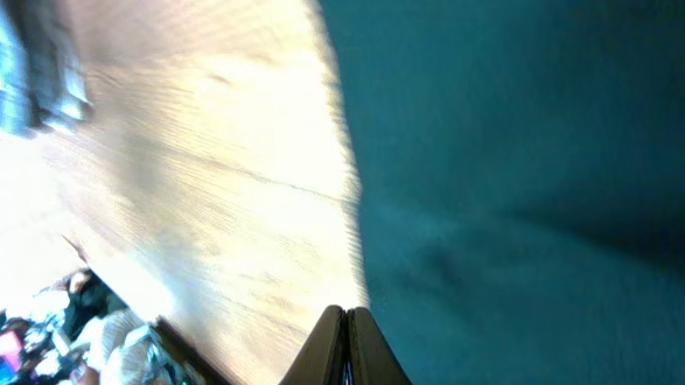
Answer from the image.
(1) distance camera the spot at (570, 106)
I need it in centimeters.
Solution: About 12.4 centimeters.
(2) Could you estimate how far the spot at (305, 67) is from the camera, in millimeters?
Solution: About 199 millimeters.
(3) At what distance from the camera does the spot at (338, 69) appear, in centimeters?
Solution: About 18.4 centimeters.
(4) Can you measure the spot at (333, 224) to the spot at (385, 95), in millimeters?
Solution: About 89 millimeters.
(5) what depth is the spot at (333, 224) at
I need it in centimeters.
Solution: About 22.9 centimeters.
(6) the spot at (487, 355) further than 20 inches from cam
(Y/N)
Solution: N.
